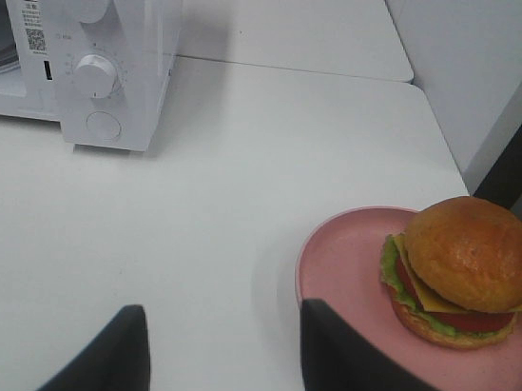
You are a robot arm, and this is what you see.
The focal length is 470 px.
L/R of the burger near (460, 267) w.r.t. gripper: right
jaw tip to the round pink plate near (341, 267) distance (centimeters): 34.4
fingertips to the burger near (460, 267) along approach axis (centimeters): 21.4
